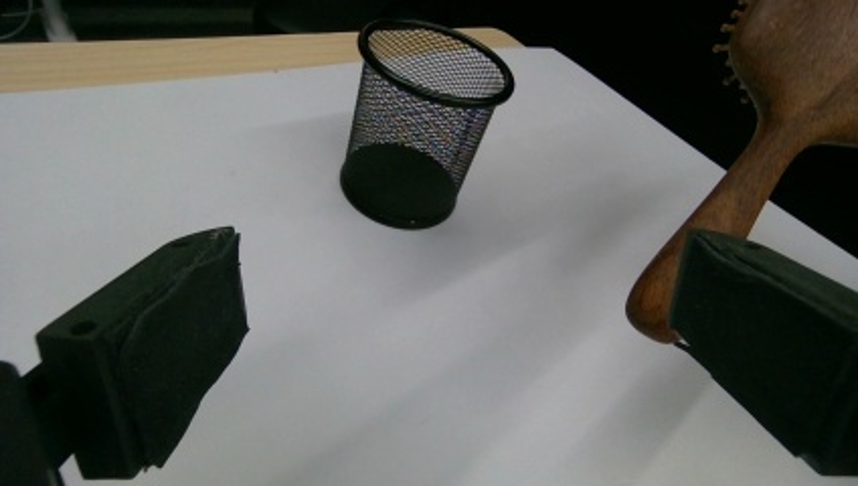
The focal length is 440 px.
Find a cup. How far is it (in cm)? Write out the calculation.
Pixel: (436, 55)
Endpoints: (354, 117), (482, 134)
Size in pixels = sqrt((482 - 354)^2 + (134 - 117)^2) = 129 px
Physical size: about 7.5 cm
Distance = focal length * physical size / size in pixels = 440 * 7.5 / 129 = 25.6 cm
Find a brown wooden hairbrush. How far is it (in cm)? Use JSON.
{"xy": [794, 35], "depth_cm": 17.6}
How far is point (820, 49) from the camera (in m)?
0.174
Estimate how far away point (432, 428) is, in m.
0.205
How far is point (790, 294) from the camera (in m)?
0.065
